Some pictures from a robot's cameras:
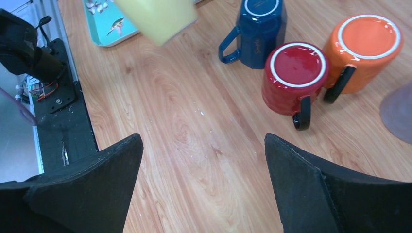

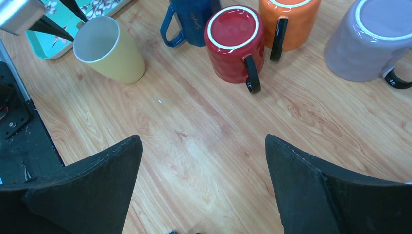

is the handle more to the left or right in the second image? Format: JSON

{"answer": "right"}

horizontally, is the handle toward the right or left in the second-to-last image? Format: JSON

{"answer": "right"}

